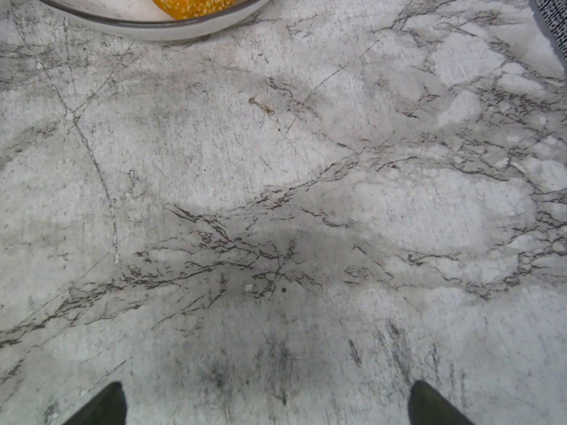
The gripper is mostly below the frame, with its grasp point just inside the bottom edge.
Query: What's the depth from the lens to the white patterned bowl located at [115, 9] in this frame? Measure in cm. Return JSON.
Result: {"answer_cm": 19.8}
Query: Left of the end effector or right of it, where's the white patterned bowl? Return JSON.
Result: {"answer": "left"}
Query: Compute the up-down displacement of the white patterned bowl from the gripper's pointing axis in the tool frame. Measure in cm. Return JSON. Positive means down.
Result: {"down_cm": -12.8}
